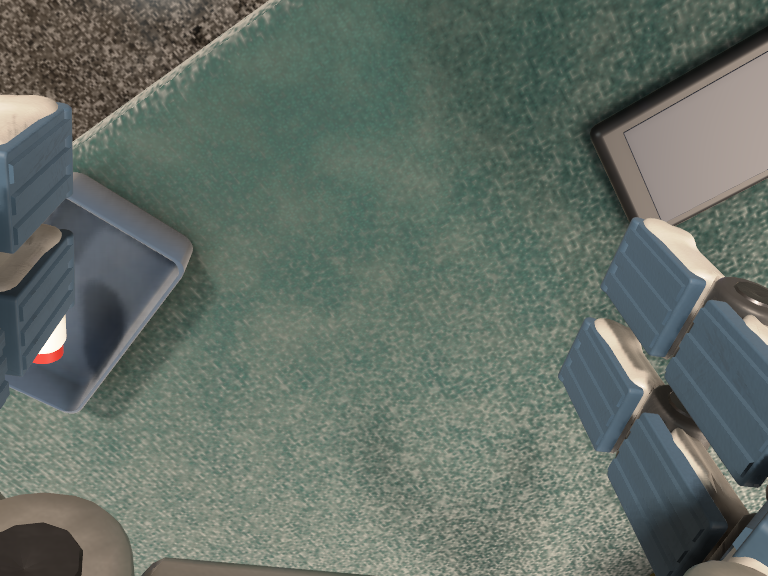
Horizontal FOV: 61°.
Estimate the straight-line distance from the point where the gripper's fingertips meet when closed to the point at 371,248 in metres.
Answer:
0.298

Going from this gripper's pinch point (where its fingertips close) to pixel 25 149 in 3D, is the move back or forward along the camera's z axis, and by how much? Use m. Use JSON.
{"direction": "back", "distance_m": 0.039}

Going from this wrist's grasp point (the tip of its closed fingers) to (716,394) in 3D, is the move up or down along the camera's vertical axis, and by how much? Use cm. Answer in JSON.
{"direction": "down", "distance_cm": 2.5}

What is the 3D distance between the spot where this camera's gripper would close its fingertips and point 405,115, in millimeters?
268

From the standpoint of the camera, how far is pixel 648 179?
0.415m

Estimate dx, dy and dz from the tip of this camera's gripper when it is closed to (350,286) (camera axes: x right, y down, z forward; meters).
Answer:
(-0.016, 0.005, 0.313)

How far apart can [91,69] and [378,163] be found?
0.850 meters

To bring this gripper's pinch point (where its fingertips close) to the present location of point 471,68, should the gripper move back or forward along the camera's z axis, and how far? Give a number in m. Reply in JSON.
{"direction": "forward", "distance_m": 0.235}

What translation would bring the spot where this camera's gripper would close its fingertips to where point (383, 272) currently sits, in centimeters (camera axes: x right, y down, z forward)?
(0.7, -0.4, 30.8)

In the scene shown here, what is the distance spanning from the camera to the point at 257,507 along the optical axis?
58.3cm

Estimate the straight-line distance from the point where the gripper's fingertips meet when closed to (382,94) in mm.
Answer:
265

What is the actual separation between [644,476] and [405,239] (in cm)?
32.5

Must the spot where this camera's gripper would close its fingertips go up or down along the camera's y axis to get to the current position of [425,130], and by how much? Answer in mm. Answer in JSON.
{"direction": "up", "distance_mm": 91}

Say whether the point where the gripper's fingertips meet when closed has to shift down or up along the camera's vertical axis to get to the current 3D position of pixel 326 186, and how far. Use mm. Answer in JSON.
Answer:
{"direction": "up", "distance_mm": 59}

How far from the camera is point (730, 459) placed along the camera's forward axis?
106 millimetres

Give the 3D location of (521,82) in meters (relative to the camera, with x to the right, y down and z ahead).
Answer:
(0.083, -0.124, 0.390)

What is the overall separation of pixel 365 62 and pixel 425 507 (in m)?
0.400

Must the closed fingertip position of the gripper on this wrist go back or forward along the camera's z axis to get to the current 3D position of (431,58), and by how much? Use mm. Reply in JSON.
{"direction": "forward", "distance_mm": 231}

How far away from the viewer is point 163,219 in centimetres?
42.6

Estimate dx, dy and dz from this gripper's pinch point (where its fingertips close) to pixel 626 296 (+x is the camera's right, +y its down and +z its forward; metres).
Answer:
(0.061, 0.008, -0.005)
